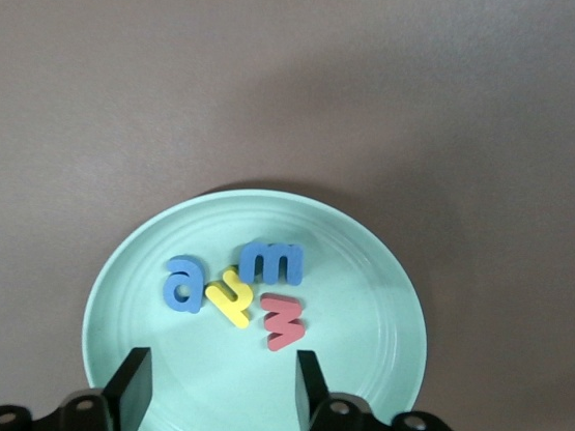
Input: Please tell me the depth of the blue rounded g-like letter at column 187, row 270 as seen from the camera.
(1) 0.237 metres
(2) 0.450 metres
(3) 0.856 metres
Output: (1) 0.237 metres
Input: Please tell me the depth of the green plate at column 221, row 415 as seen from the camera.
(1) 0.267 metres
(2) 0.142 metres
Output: (1) 0.267 metres
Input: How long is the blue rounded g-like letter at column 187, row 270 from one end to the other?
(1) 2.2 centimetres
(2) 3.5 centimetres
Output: (2) 3.5 centimetres
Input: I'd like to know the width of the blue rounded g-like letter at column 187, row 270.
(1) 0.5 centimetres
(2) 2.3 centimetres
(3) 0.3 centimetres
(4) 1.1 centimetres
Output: (2) 2.3 centimetres
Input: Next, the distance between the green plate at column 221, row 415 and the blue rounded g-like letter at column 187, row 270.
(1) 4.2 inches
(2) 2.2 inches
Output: (1) 4.2 inches
